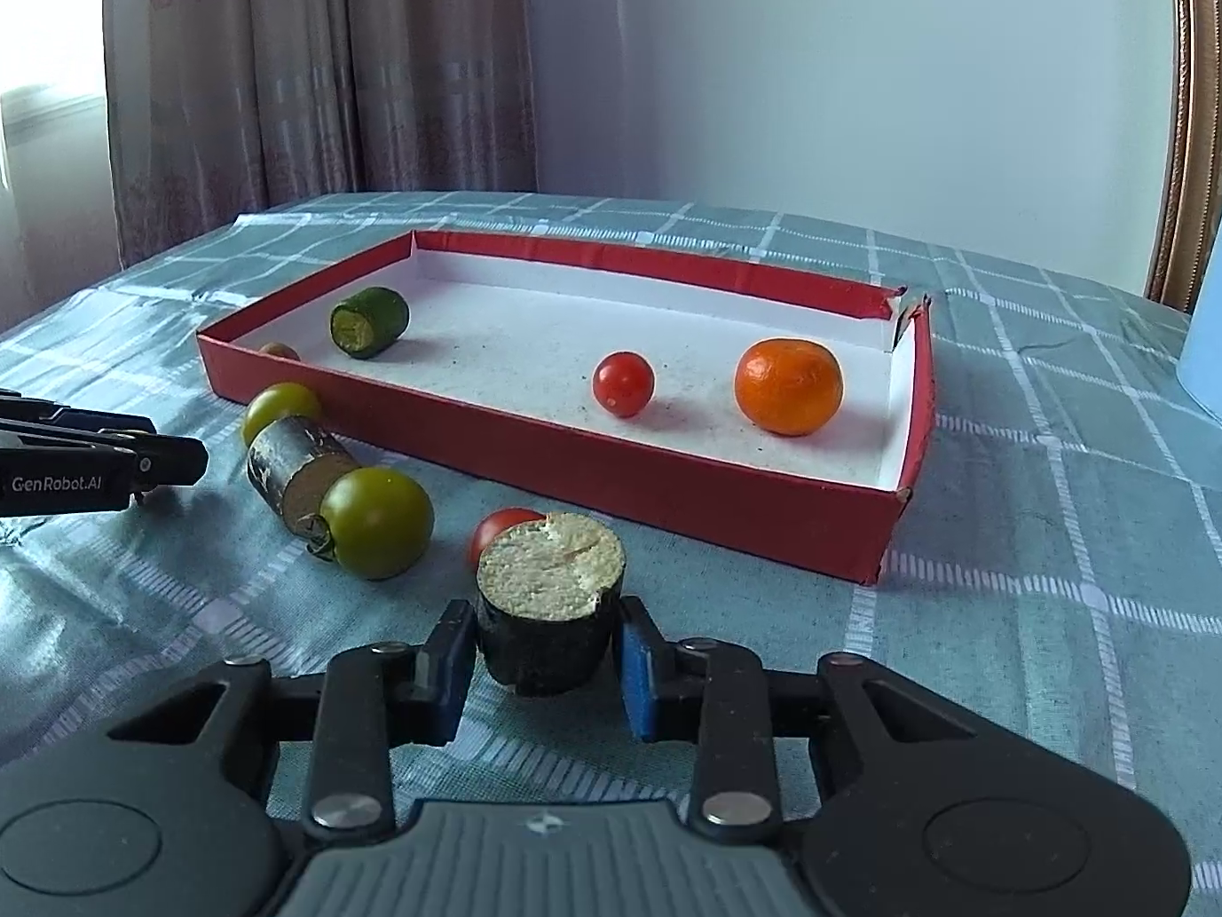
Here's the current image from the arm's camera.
Moving rightward in the image from the green tomato at 374,516, is the gripper heading away from or toward the red tomato at 621,383?
toward

Is the orange at 789,391 the wrong answer to 'which is more to the left in this image, the orange at 789,391 or the green tomato at 374,516?'
yes

